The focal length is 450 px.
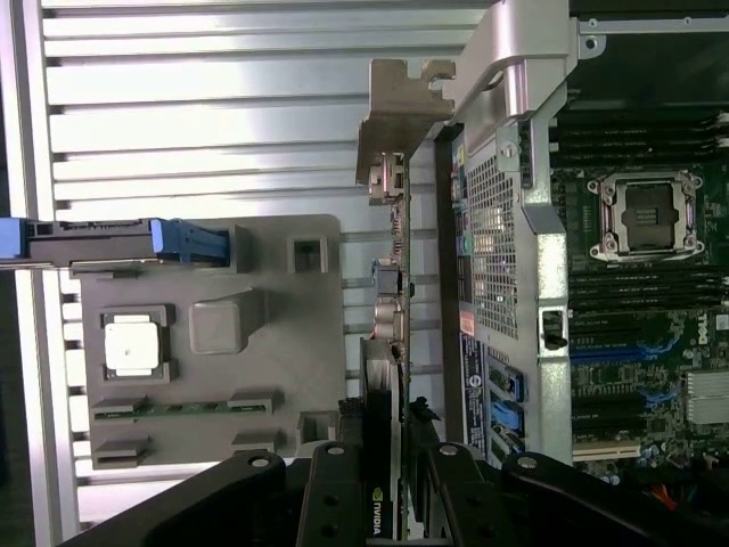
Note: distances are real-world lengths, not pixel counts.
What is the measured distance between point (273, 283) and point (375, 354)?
0.252 m

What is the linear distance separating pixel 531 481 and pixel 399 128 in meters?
0.095

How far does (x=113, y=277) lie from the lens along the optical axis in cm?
33.8

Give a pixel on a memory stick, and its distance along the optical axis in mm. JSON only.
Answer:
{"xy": [182, 407], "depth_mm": 367}

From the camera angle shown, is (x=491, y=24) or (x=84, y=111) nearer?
(x=491, y=24)

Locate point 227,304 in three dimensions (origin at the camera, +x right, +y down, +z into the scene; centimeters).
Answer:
(-7.3, 1.4, 24.2)

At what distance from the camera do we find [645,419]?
1.259 feet

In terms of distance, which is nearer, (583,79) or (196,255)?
(196,255)

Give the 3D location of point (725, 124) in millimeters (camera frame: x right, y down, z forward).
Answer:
(300, -128, 368)

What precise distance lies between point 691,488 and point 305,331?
34.3cm

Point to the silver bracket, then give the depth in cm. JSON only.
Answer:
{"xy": [400, 113], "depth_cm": 11.9}

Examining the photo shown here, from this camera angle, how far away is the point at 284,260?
383 millimetres

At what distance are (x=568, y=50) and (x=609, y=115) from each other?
184mm

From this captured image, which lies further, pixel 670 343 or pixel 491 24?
pixel 670 343

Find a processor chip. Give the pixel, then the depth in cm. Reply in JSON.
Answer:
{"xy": [129, 345], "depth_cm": 36.1}

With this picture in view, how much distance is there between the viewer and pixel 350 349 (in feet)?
1.285

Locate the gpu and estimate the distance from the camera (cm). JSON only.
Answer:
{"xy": [395, 331], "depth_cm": 14.8}

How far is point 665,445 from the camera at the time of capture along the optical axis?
0.387 m

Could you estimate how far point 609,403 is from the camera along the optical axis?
1.260 feet

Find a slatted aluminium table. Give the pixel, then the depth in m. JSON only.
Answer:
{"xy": [205, 103], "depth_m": 0.383}

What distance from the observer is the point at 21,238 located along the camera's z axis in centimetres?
22.4

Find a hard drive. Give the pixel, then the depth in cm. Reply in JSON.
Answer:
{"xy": [91, 242], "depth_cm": 22.9}

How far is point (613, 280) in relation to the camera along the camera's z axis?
0.379m
